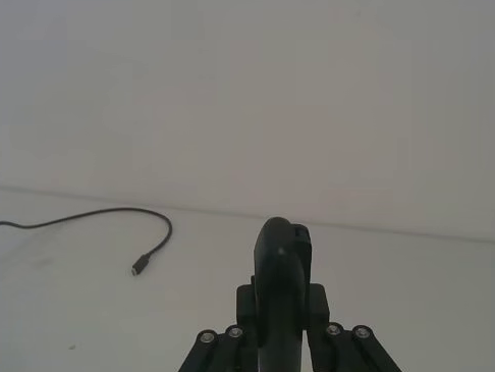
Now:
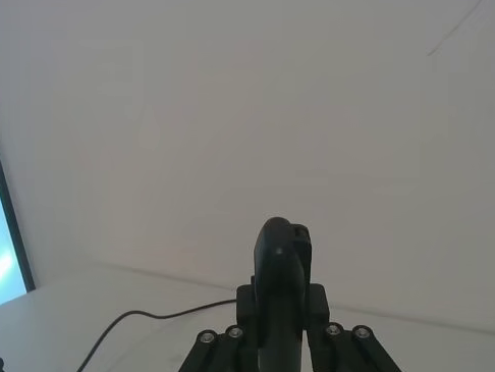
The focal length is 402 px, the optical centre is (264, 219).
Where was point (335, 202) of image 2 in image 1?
[218, 102]
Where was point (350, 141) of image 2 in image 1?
[234, 36]
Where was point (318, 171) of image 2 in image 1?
[200, 69]
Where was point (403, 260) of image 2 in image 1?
[282, 162]
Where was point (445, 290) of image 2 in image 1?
[317, 191]
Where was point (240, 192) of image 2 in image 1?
[117, 90]
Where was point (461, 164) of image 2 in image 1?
[336, 66]
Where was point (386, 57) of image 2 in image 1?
out of view
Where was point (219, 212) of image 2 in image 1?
[93, 114]
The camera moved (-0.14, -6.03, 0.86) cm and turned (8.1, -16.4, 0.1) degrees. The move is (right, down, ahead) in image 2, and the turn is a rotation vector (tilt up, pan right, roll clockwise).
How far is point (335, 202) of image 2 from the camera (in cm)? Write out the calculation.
In image 1: (218, 102)
Lens distortion: small
Without the rotation = (218, 102) rotated by (-8.1, 16.4, -0.1) degrees = (334, 161)
Parallax in y = 161 - 202 = -41 px
Pixels from centre = 161 - 219 = -58 px
Depth = (focal length * move down - pixels from centre * move ahead) / parallax = (402 * (-6.03) - (-58) * 0.86) / (-41) = (-2424.06 - (-49.88)) / (-41) = -2374.18 / (-41) = 57.9 cm
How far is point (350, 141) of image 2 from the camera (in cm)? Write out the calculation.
In image 1: (234, 36)
Lens distortion: small
Without the rotation = (234, 36) rotated by (-8.1, 16.4, -0.1) degrees = (349, 98)
Parallax in y = 98 - 141 = -43 px
Pixels from centre = 98 - 219 = -121 px
Depth = (focal length * move down - pixels from centre * move ahead) / parallax = (402 * (-6.03) - (-121) * 0.86) / (-43) = (-2424.06 - (-104.06)) / (-43) = -2320 / (-43) = 54.0 cm
